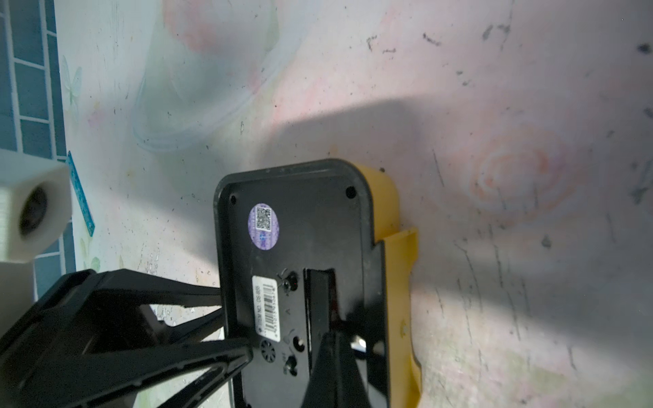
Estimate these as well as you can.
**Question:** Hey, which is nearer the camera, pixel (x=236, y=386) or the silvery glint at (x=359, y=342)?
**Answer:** Looks like the silvery glint at (x=359, y=342).

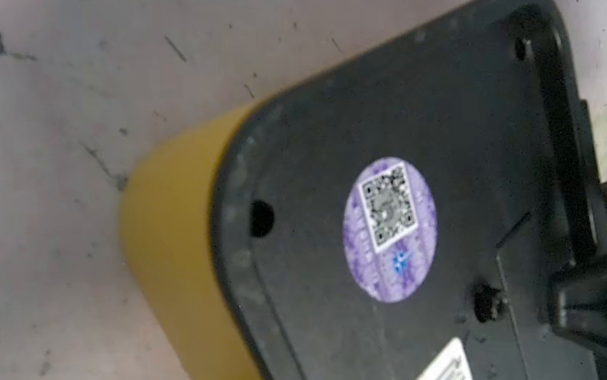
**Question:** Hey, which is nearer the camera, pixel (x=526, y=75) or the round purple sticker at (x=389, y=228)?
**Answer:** Looks like the round purple sticker at (x=389, y=228).

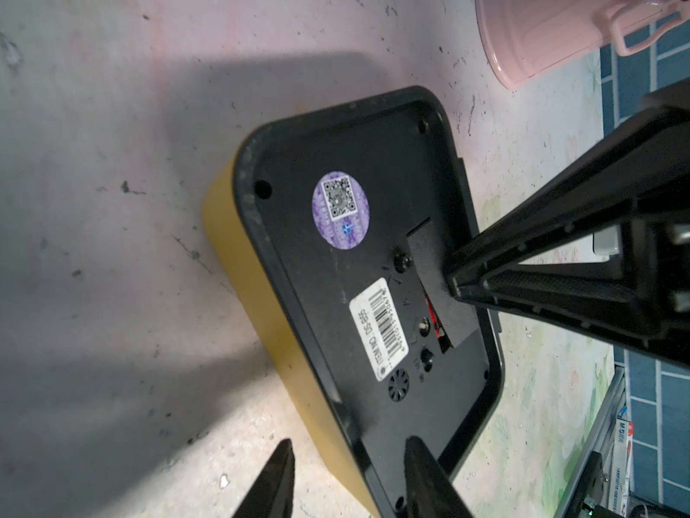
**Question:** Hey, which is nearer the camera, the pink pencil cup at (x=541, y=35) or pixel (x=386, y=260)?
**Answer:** Looks like pixel (x=386, y=260).

